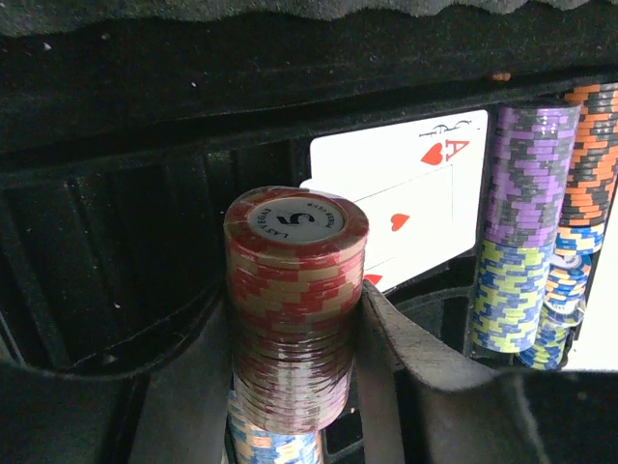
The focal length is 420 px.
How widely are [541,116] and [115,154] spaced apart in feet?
0.55

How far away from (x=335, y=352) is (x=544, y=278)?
15.0 cm

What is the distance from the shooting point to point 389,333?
0.300ft

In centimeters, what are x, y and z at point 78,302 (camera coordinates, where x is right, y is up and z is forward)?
(-7.9, -2.4, 14.4)

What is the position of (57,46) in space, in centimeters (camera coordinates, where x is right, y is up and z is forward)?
(-5.6, 4.1, 9.2)

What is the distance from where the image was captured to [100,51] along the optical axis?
9.6cm

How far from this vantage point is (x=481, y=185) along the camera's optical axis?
196mm

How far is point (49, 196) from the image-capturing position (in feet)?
0.42

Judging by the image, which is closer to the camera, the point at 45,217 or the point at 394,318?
the point at 394,318

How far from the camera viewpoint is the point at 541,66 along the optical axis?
6.72 inches

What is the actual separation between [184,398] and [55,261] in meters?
0.09

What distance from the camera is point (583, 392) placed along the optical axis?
0.106ft

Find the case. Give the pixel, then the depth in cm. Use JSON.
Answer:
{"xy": [101, 222], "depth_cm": 14.2}

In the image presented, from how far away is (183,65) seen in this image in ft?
0.34

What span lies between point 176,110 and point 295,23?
0.04 metres

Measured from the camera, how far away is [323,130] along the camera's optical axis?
13.2 cm

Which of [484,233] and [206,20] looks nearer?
[206,20]

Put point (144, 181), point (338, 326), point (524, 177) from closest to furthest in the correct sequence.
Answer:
point (338, 326)
point (144, 181)
point (524, 177)
